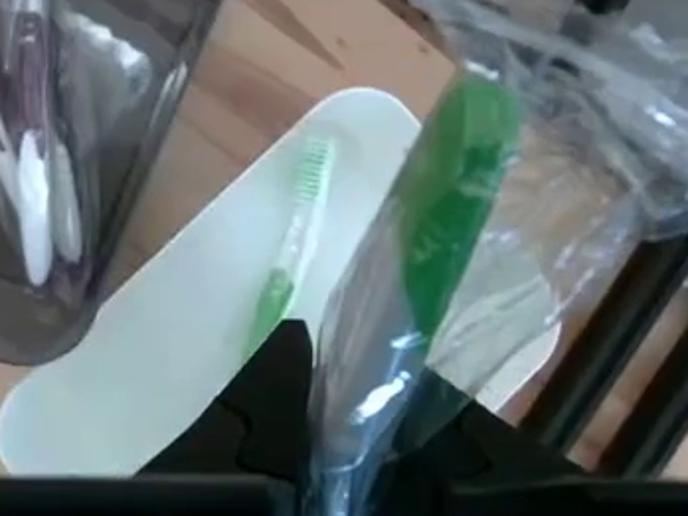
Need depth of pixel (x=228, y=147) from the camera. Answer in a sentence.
Judging by eye, pixel (x=228, y=147) is 30.4 centimeters from the camera.
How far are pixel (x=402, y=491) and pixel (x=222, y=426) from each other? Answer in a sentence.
The actual distance between pixel (x=402, y=491) and pixel (x=222, y=426) is close to 2.1 centimeters.
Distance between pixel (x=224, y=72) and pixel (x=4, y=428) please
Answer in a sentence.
A string stretched from pixel (x=224, y=72) to pixel (x=4, y=428) would measure 19.8 centimeters.
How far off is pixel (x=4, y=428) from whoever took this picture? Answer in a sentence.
The camera is separated from pixel (x=4, y=428) by 28.8 centimeters.
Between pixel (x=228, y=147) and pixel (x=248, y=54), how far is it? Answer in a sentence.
The distance of pixel (x=248, y=54) from pixel (x=228, y=147) is about 4.5 centimeters.
